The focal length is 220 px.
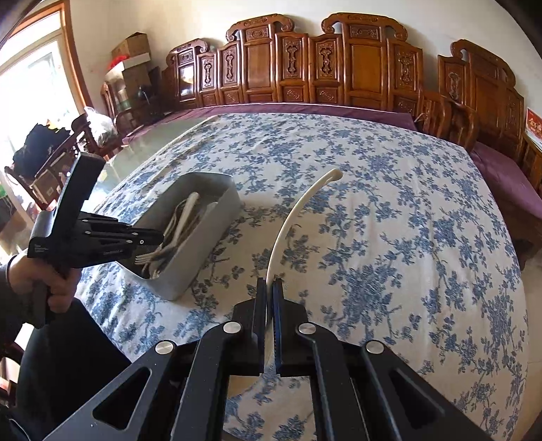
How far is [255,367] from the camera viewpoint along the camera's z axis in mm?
63

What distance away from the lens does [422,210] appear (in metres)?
0.309

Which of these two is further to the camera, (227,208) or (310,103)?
(310,103)

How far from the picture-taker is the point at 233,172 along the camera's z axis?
17.86 inches

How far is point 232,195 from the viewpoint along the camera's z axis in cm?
32.6

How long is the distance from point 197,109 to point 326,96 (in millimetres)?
1007

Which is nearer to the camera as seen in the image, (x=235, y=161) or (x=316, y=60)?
(x=235, y=161)

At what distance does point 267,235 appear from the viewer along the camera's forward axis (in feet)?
1.028

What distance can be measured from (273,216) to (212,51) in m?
1.690

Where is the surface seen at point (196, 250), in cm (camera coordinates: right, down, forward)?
(-9.7, 3.9, 26.9)

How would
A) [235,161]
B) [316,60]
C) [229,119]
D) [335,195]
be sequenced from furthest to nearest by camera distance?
[316,60] → [229,119] → [235,161] → [335,195]

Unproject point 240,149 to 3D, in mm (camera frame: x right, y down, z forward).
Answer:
(-80, -185, 538)

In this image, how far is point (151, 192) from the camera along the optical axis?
45.6 centimetres

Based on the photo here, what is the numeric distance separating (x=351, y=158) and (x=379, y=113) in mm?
844

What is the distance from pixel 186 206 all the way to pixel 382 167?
15.51 inches

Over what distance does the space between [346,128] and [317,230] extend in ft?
1.391

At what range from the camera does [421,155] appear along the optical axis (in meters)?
0.443

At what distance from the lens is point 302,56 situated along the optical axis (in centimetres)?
107.7

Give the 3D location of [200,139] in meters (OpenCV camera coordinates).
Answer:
(-0.228, -0.267, 0.648)

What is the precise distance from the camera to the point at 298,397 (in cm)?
15.6

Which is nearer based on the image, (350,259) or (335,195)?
(350,259)

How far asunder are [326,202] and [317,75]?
1.177 meters

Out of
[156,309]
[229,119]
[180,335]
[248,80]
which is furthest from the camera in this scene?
[248,80]
